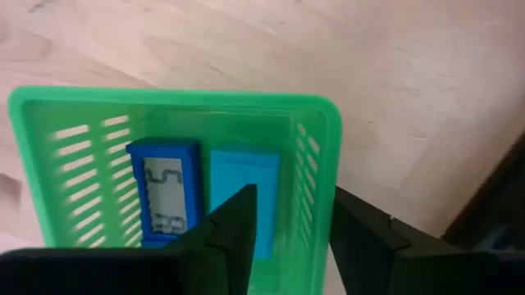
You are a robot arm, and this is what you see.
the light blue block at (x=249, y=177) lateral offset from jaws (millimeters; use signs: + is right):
-17
